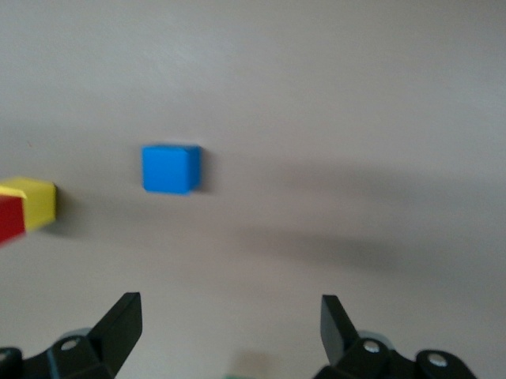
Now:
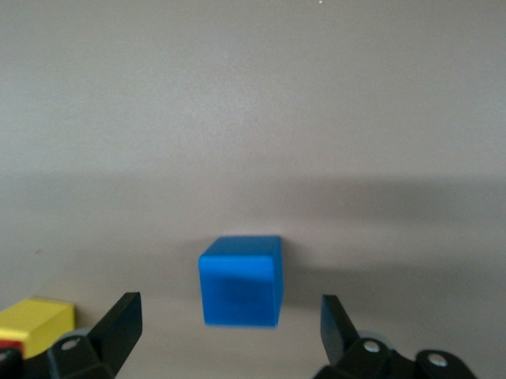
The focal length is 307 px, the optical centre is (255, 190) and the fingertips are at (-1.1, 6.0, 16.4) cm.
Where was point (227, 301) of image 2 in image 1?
[159, 174]
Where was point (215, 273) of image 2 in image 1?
[153, 158]
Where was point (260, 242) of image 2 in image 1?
[185, 147]
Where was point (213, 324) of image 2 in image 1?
[150, 191]
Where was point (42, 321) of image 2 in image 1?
[33, 190]
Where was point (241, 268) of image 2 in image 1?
[168, 156]
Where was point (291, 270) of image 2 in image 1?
[206, 169]
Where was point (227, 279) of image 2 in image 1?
[160, 162]
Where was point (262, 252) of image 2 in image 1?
[183, 149]
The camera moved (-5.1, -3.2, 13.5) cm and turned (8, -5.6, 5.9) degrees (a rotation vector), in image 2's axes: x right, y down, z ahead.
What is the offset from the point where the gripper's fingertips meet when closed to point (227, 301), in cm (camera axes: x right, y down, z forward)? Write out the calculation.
Same point in image 1: (159, 174)
Lens distortion: small
With the camera's turn undone = (159, 174) rotated by (-8, 5.6, -5.9) degrees = (192, 225)
Disparity in y = 225 - 301 = -76 px
Pixels from centre = 225 - 190 = 35 px
Depth = (focal length × move down - pixels from centre × move ahead) / disparity = (307 × (-3.2) - 35 × 13.5) / (-76) = (-982.4 - 472.5) / (-76) = -1454.9 / (-76) = 19.1 cm
Right of the camera = (x - centre x) × depth / focal length = (227 - 255) × 19.1 / 307 = -1.7 cm
Down from the camera = (y - centre y) × depth / focal length = (301 - 190) × 19.1 / 307 = 6.9 cm
Offset = (right, down, depth) - fingertips = (-1.7, 6.9, 19.1) - (-1.1, 6.0, 16.4) = (-0.6, 0.9, 2.7) cm
If I closed now, would that point be between the fingertips? no
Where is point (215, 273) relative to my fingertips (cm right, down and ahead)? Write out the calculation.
Same point in image 1: (153, 158)
Lens distortion: small
With the camera's turn undone = (153, 158) rotated by (-8, 5.6, -5.9) degrees = (185, 210)
Disparity in y = 210 - 273 = -63 px
Pixels from centre = 210 - 190 = 20 px
Depth = (focal length × move down - pixels from centre × move ahead) / disparity = (307 × (-3.2) - 20 × 13.5) / (-63) = (-982.4 - 270) / (-63) = -1252.4 / (-63) = 19.9 cm
Right of the camera = (x - centre x) × depth / focal length = (215 - 255) × 19.9 / 307 = -2.6 cm
Down from the camera = (y - centre y) × depth / focal length = (273 - 190) × 19.9 / 307 = 5.4 cm
Offset = (right, down, depth) - fingertips = (-2.6, 5.4, 19.9) - (-1.1, 6.0, 16.4) = (-1.5, -0.6, 3.5) cm
If I closed now, would that point be between the fingertips? no
